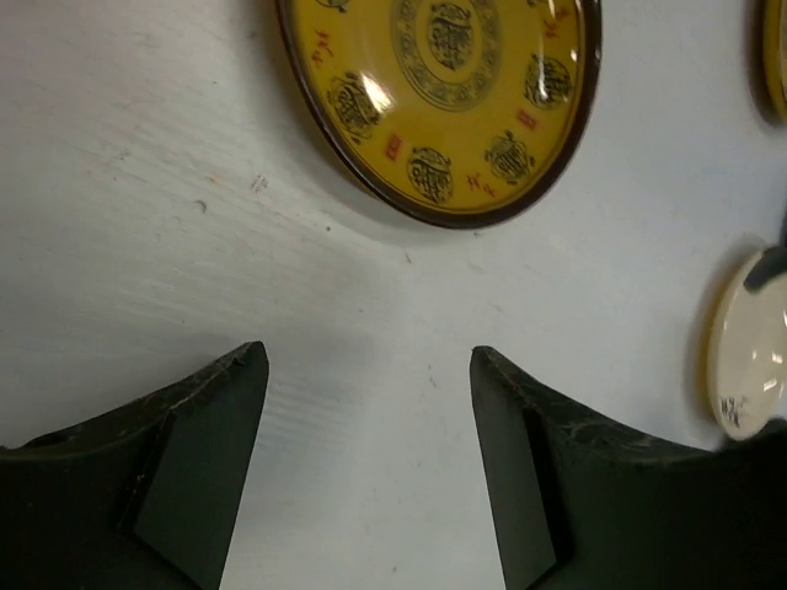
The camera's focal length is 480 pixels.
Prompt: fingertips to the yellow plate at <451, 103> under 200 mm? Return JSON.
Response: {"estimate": true}

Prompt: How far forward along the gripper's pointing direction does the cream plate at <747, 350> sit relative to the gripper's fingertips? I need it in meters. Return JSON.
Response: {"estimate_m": 0.146}

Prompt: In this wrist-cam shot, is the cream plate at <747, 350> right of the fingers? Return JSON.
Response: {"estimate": true}

